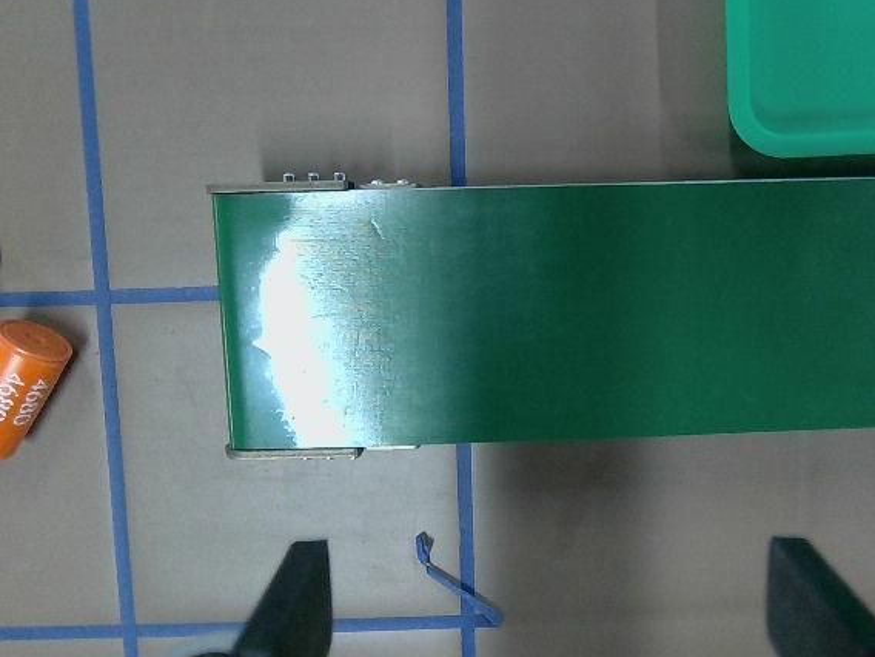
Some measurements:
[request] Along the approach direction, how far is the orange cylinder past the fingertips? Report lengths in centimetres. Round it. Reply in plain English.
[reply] About 28 centimetres, forward only.
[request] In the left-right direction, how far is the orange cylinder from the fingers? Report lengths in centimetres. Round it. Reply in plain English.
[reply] 30 centimetres to the left to line up with the orange cylinder.
